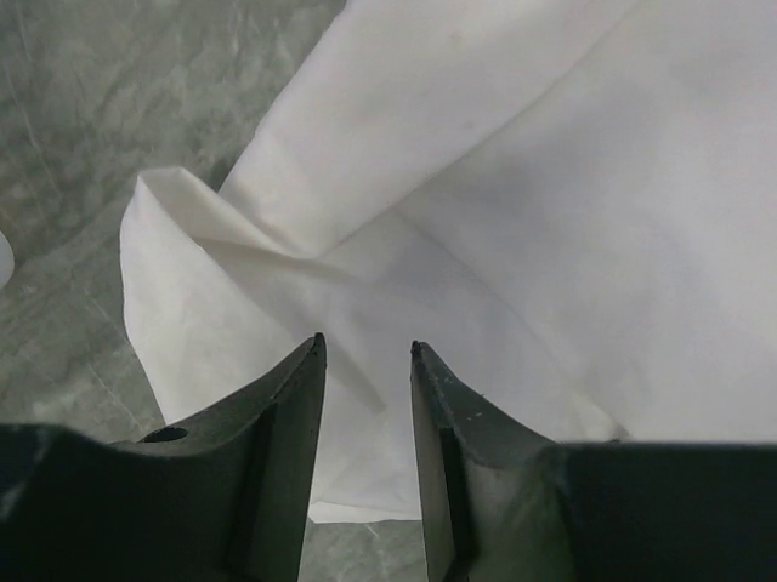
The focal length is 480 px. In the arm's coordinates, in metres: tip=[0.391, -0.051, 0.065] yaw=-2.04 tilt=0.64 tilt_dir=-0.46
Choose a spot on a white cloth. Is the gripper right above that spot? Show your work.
White cloth: at (527, 187)
Where the gripper would land: (374, 308)
Gap right in the picture ≈ 0.058 m
Gap up in the picture ≈ 0.049 m
Picture right, in the arm's axes = (cos(yaw), sin(yaw)) = (cos(-2.04), sin(-2.04)) = (-0.452, -0.892)
Picture up, in the arm's axes = (-sin(yaw), cos(yaw)) = (0.892, -0.452)
Move = gap right × picture right + gap up × picture up = 0.058 × (-0.452, -0.892) + 0.049 × (0.892, -0.452) = (0.017, -0.074) m
Target = tip + move = (0.391, -0.051) + (0.017, -0.074) = (0.408, -0.125) m
Distance to move = √(0.017² + (-0.074)²) = 0.076 m
Lined up (within 0.02 m)? 0.076 ≥ 0.02, so no
